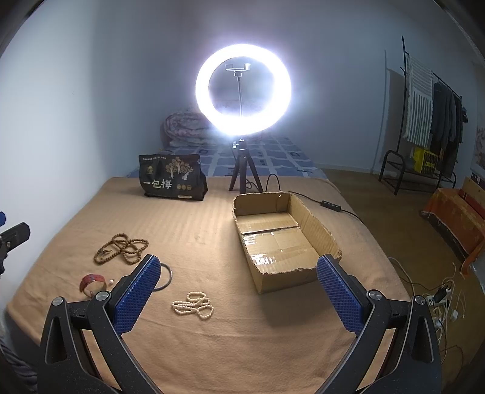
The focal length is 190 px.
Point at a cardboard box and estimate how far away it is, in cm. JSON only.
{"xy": [283, 240], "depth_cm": 41.9}
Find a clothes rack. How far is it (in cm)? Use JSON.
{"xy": [389, 179], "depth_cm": 161.6}
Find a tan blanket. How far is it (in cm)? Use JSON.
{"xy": [282, 341], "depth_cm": 22.1}
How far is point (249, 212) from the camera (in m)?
0.504
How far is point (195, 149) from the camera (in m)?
1.170
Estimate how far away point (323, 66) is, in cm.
128.8
